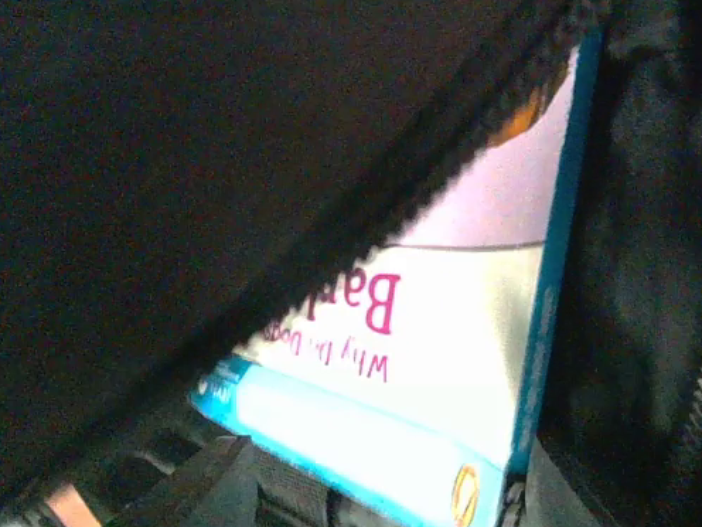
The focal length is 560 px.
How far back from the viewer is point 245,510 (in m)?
0.092

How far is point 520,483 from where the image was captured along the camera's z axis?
0.325ft

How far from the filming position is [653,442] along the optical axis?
95mm

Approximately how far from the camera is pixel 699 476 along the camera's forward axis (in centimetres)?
8.9

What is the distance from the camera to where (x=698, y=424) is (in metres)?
0.090

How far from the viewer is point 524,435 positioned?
9.9cm

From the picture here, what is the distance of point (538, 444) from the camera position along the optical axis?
3.47 inches
